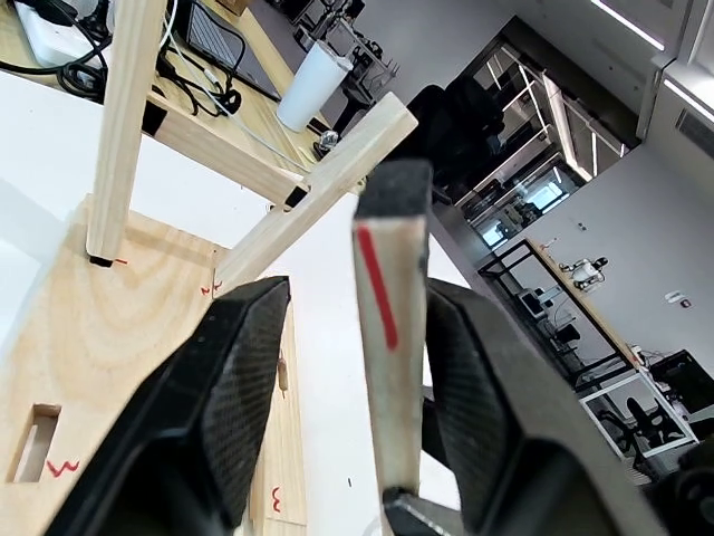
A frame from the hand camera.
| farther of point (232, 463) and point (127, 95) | point (127, 95) |
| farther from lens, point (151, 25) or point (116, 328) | point (116, 328) |
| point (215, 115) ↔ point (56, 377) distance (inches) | 19.7 |
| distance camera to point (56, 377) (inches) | 7.1 |
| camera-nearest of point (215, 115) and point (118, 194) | point (118, 194) |
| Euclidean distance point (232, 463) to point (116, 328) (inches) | 7.9 |
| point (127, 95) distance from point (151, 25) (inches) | 1.5 |
